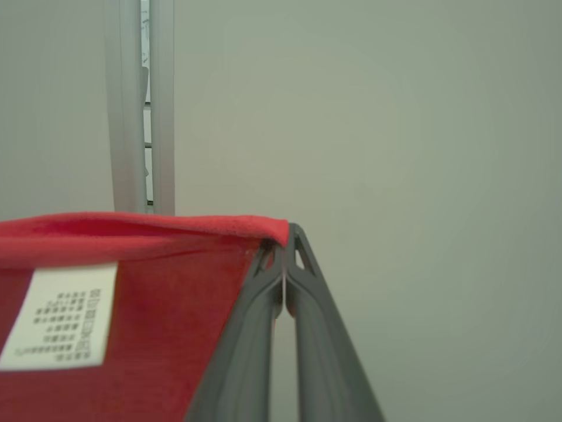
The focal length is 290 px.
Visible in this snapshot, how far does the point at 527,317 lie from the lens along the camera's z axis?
460mm

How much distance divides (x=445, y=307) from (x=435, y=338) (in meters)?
0.054

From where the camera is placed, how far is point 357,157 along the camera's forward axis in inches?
15.46

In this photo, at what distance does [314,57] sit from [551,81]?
32.9cm

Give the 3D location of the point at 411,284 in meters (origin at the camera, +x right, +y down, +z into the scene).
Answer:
(0.194, 0.110, 0.435)

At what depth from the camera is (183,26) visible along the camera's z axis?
34.6 centimetres

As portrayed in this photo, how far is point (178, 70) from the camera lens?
35.6 centimetres

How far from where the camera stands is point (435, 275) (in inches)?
17.11

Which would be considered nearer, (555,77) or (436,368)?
(555,77)

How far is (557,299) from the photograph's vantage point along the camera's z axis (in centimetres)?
45.7

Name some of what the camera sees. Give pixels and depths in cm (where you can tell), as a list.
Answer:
- pale wall [426,147]: 39.5 cm
- care label [57,316]

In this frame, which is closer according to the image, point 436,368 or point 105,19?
point 105,19

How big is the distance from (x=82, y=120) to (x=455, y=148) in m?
0.491

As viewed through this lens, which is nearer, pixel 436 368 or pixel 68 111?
pixel 68 111

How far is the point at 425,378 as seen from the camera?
47.1cm

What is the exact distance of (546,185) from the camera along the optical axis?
1.365ft

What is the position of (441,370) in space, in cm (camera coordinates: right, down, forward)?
(26.1, 25.9, 47.0)

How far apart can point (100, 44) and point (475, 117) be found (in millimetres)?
491
